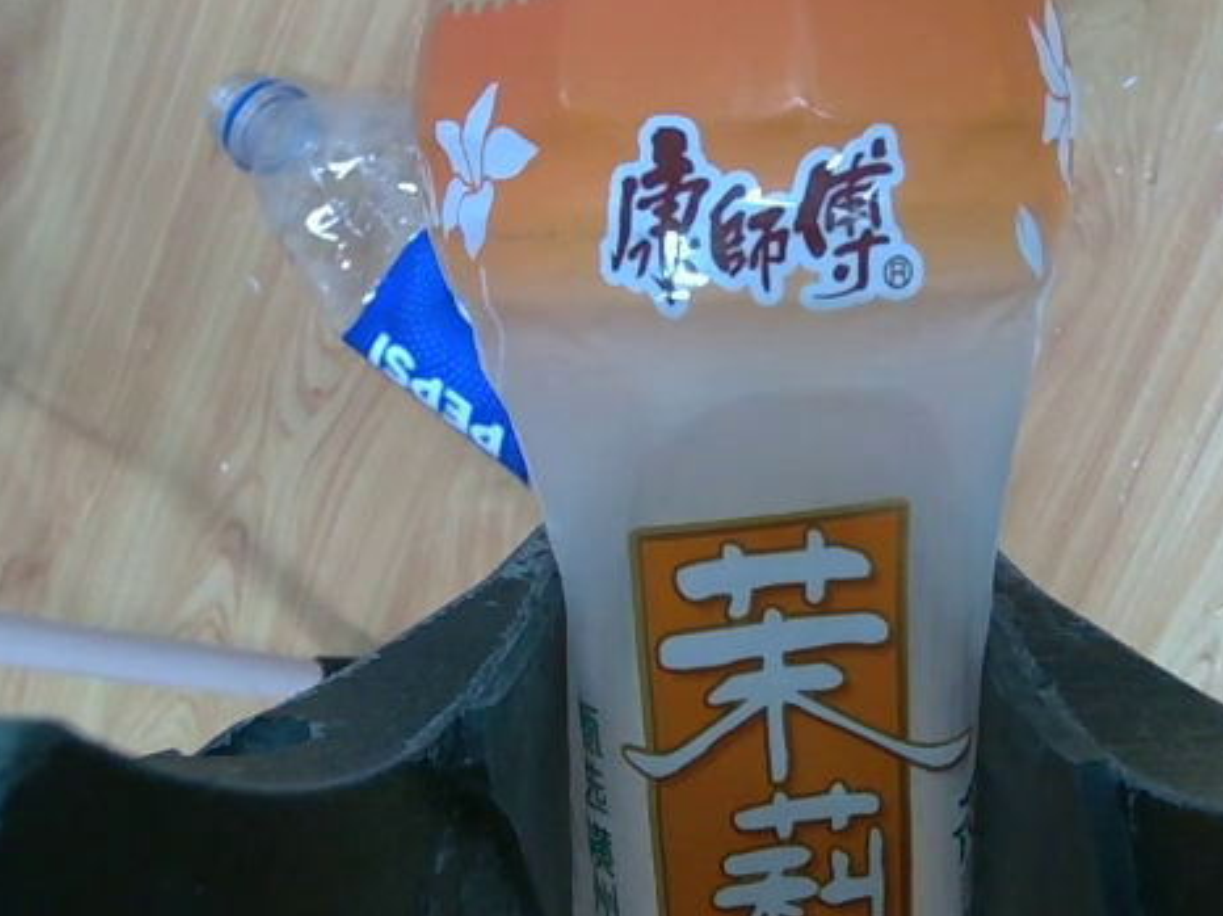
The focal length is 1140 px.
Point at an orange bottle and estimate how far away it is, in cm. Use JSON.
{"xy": [746, 82], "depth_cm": 7.5}
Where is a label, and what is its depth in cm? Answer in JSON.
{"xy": [408, 332], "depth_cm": 32.9}
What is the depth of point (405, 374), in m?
0.33
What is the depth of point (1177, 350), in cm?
31.3
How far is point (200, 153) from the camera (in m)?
0.40
